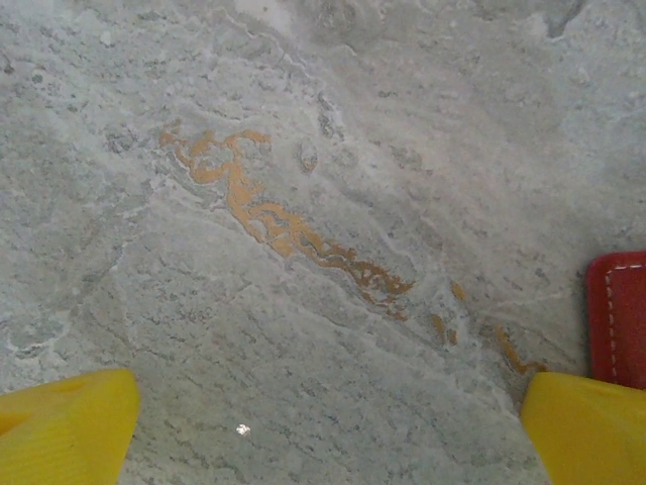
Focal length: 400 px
**Question:** For the log: distance between the spot at x=169, y=47 and the spot at x=423, y=402?
A: 25 millimetres
B: 12 millimetres
C: 106 millimetres
D: 51 millimetres
**Answer:** C: 106 millimetres

**Question:** How far off is the spot at x=420, y=194 from whoever took this picture?
A: 48 millimetres
B: 180 millimetres
C: 93 millimetres
D: 25 millimetres
**Answer:** C: 93 millimetres

**Question:** 70 millimetres — is the spot at x=472, y=190 closer than that to the camera?
A: No
B: Yes
**Answer:** A: No

**Question:** What distance separates the spot at x=518, y=336 from the camera?
A: 61 millimetres
B: 91 millimetres
**Answer:** B: 91 millimetres

**Question:** Looking at this photo, what's the depth of the spot at x=169, y=47?
A: 97 millimetres
B: 45 millimetres
C: 209 millimetres
**Answer:** A: 97 millimetres

